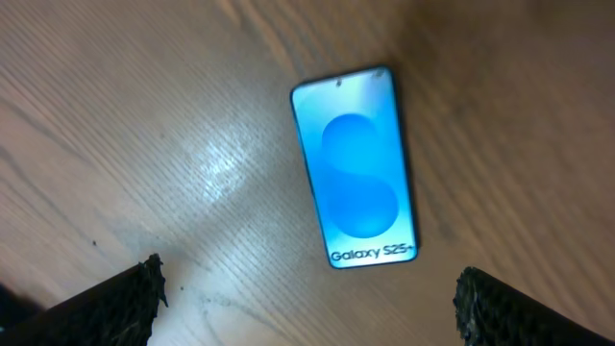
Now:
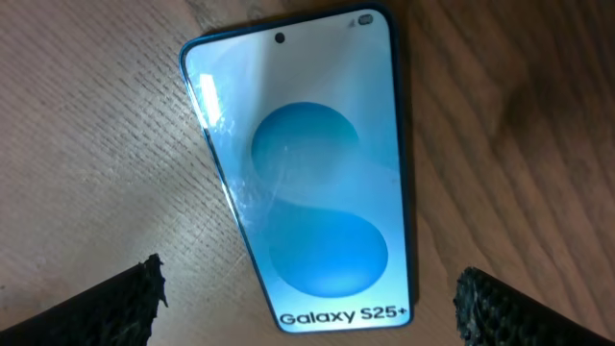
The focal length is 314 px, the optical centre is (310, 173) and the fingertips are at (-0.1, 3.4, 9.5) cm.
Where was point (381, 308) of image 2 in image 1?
[396, 246]
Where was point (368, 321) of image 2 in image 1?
[388, 256]
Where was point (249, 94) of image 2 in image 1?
[322, 111]
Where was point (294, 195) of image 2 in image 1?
[342, 166]
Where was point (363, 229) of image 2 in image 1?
[382, 188]
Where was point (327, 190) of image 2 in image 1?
[360, 163]
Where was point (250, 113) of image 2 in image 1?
[322, 121]
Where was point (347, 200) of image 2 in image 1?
[372, 169]
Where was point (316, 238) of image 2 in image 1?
[355, 195]
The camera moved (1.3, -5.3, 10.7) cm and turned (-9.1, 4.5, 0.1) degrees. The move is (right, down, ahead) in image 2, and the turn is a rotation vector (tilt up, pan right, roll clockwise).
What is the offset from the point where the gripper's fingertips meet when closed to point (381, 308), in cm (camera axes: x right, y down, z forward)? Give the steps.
Match in image 1: (396, 246)
Lens distortion: small
Without the rotation = (396, 246) rotated by (9.1, -4.5, -0.1) degrees = (368, 194)
Parallax in y = 194 − 308 = -114 px
Pixels from centre = 194 − 173 = 21 px
Depth = (focal length × move down − pixels from centre × move ahead) ÷ parallax = (314 × (-5.3) − 21 × 10.7) ÷ (-114) = (-1664.2 − 224.7) ÷ (-114) = -1888.9 ÷ (-114) = 16.6 cm
Right of the camera = (x − centre x) × depth ÷ focal length = (381 − 310) × 16.6 ÷ 314 = 3.8 cm
Down from the camera = (y − centre y) × depth ÷ focal length = (308 − 173) × 16.6 ÷ 314 = 7.1 cm
Offset = (right, down, depth) − fingertips = (3.8, 7.1, 16.6) − (-0.1, 3.4, 9.5) = (3.9, 3.7, 7.1) cm
If I closed now, would that point be between the fingertips? no
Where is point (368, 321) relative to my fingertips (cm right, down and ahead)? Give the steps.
Match in image 1: (388, 256)
Lens distortion: small
Without the rotation = (388, 256) rotated by (9.1, -4.5, -0.1) degrees = (361, 203)
Parallax in y = 203 − 321 = -118 px
Pixels from centre = 203 − 173 = 30 px
Depth = (focal length × move down − pixels from centre × move ahead) ÷ parallax = (314 × (-5.3) − 30 × 10.7) ÷ (-118) = (-1664.2 − 321) ÷ (-118) = -1985.2 ÷ (-118) = 16.8 cm
Right of the camera = (x − centre x) × depth ÷ focal length = (368 − 310) × 16.8 ÷ 314 = 3.1 cm
Down from the camera = (y − centre y) × depth ÷ focal length = (321 − 173) × 16.8 ÷ 314 = 7.9 cm
Offset = (right, down, depth) − fingertips = (3.1, 7.9, 16.8) − (-0.1, 3.4, 9.5) = (3.2, 4.5, 7.3) cm
If I closed now, would that point be between the fingertips? no
